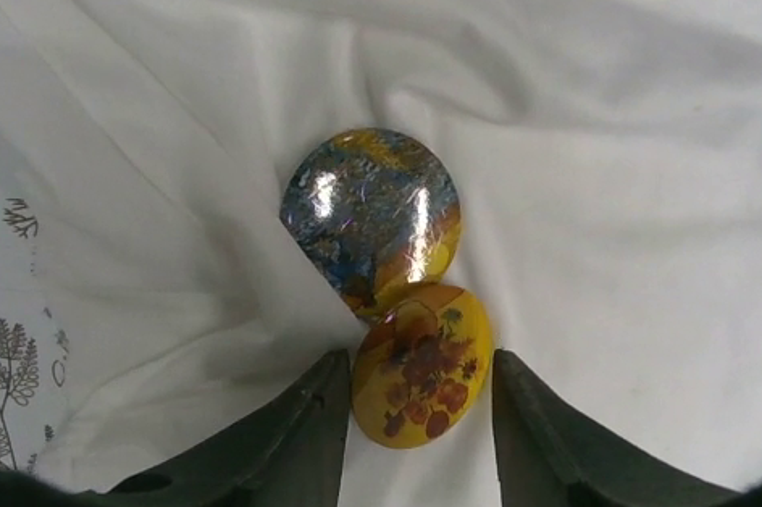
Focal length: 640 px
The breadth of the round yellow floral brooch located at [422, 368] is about 43 mm.
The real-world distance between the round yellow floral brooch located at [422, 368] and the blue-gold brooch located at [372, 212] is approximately 39 mm.
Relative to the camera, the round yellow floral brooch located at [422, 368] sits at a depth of 152 mm.
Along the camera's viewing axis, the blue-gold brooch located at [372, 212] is 145 mm out.
